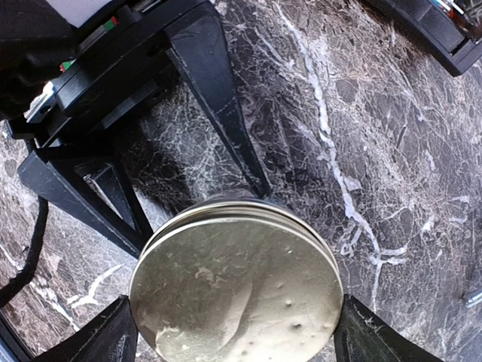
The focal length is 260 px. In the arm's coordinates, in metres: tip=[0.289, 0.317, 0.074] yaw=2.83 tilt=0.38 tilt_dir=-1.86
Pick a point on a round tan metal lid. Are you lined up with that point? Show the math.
Round tan metal lid: at (238, 286)
Where the gripper would land: (234, 312)
Error right in the image ≈ 0.001 m
Error up in the image ≈ 0.016 m
Image right, in the arm's axes = (cos(yaw), sin(yaw)) = (cos(2.83), sin(2.83)) = (-0.952, 0.307)
Image up, in the arm's axes = (-sin(yaw), cos(yaw)) = (-0.307, -0.952)
Move = error right × image right + error up × image up = 0.001 × (-0.952, 0.307) + 0.016 × (-0.307, -0.952) = (-0.006, -0.015) m
New position = tip + move = (0.289, 0.317) + (-0.006, -0.015) = (0.283, 0.302) m
Distance to move = √((-0.006)² + (-0.015)²) = 0.016 m
Lined up (within 0.02 m)? 0.016 < 0.02, so yes
